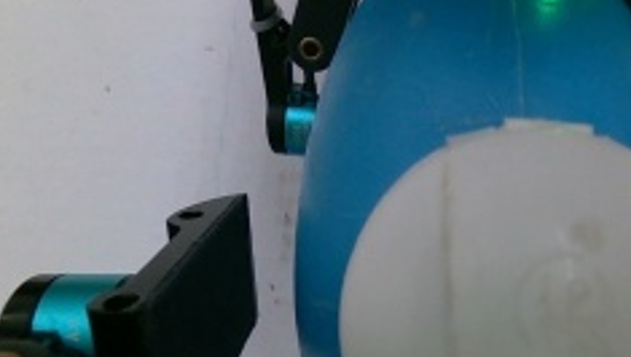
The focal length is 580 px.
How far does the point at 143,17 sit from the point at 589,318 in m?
0.332

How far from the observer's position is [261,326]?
31.5cm

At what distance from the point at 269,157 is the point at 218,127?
32mm

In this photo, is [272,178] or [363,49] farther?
[272,178]

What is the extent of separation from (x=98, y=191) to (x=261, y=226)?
93 mm

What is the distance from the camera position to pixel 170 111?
0.333 m

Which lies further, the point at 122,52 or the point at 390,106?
the point at 122,52

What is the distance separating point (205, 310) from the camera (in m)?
0.089

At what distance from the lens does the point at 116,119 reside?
34.0 cm

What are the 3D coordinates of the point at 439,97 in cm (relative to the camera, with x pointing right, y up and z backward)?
(1.8, 1.2, -8.4)

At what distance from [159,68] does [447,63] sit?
27.4cm

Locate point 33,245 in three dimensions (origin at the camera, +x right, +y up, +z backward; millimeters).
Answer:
(-153, -38, -346)

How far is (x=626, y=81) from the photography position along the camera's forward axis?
8.3 cm

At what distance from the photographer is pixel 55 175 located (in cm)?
34.5

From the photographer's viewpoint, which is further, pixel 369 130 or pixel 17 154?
pixel 17 154

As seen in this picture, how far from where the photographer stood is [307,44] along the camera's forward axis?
12.9 cm

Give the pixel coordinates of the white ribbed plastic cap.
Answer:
(538, 328)

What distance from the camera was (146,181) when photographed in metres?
0.334
